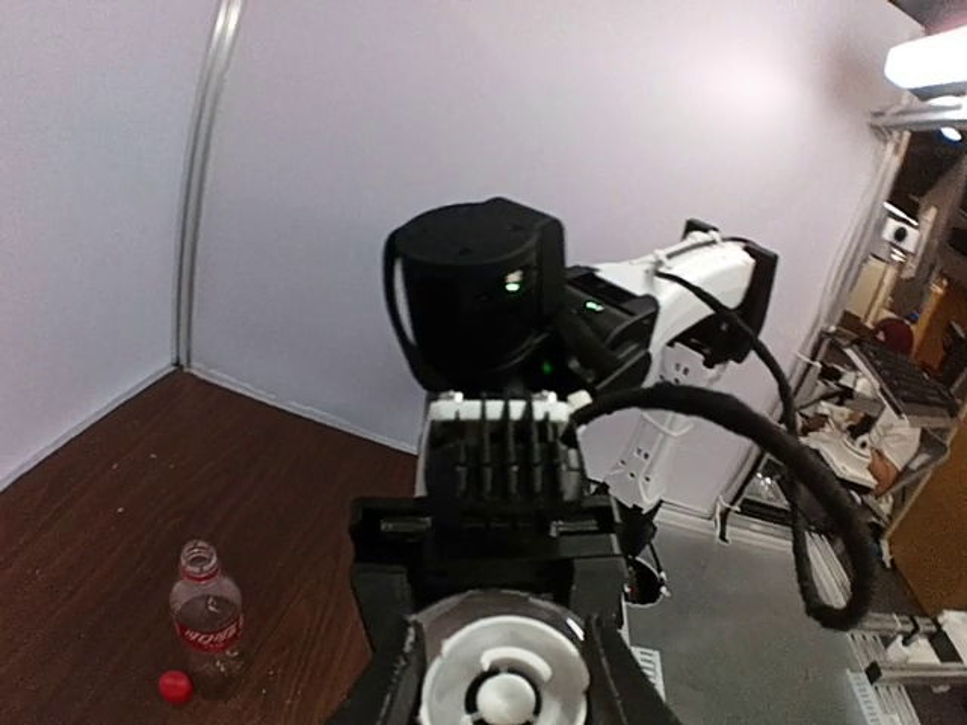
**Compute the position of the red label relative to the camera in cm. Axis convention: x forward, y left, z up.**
(33.2, 22.4, -21.3)

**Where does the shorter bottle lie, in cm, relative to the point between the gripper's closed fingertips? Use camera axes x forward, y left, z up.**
(22.9, 22.4, -11.6)

